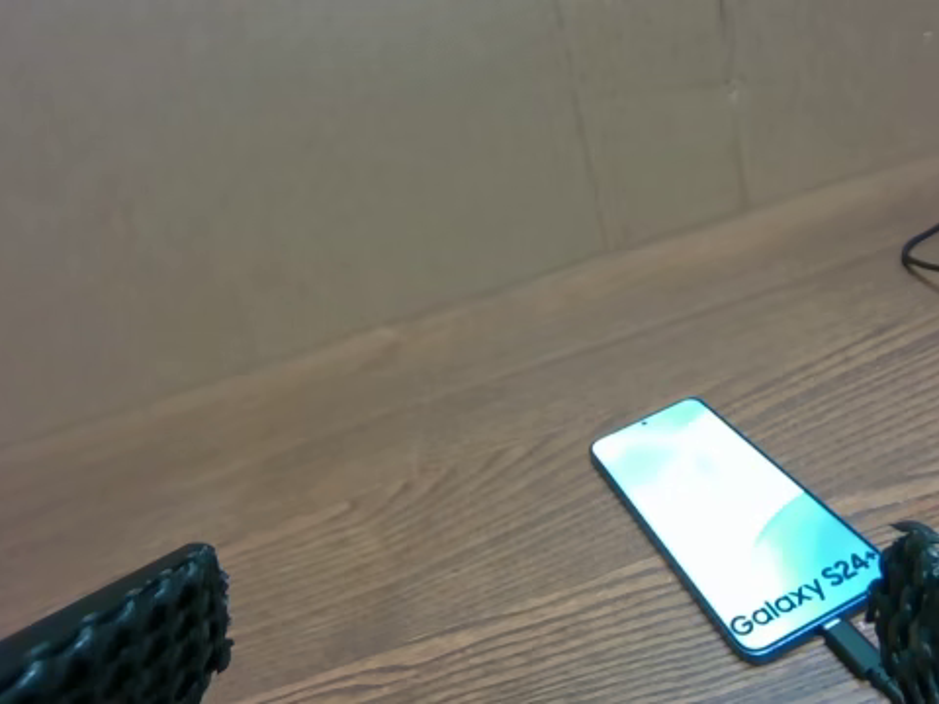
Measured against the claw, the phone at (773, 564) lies right.
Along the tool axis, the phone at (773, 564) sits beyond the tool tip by 13.7 centimetres.
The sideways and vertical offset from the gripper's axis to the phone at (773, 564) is 10.5 centimetres to the right and 13.2 centimetres down.
